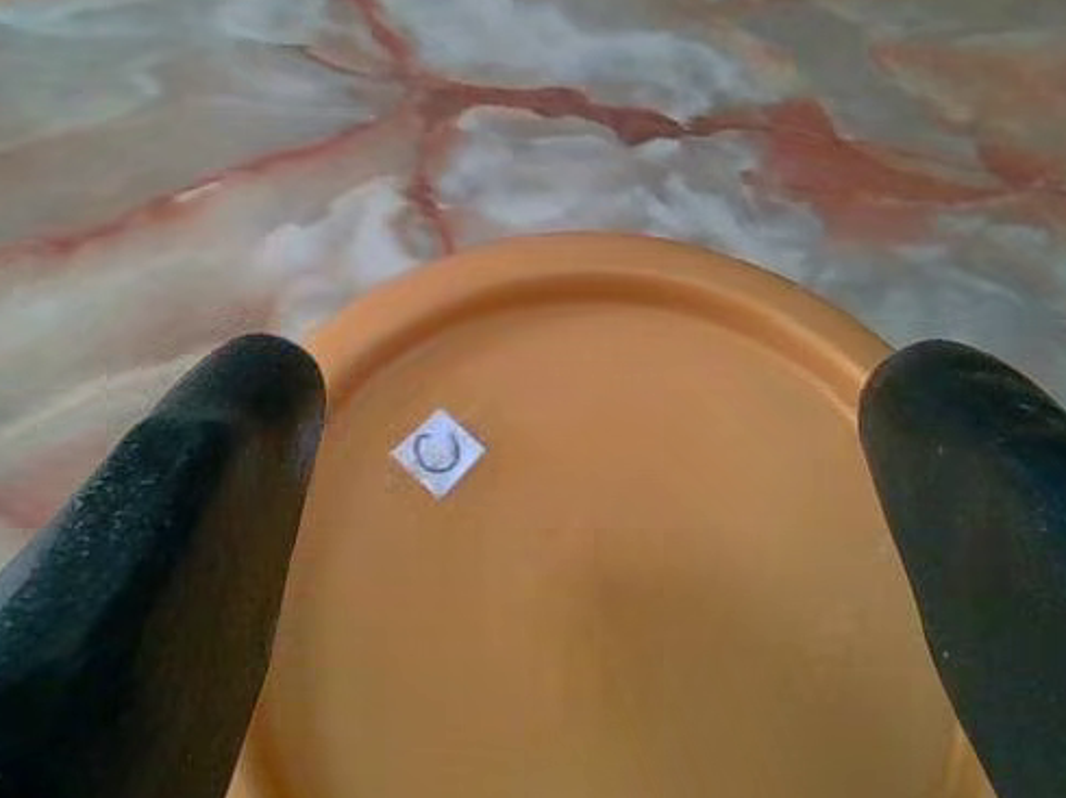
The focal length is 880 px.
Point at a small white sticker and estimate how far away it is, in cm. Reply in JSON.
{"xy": [438, 455], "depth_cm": 14.6}
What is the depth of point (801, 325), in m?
0.155
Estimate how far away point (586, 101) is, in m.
0.266
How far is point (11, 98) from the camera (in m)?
0.256
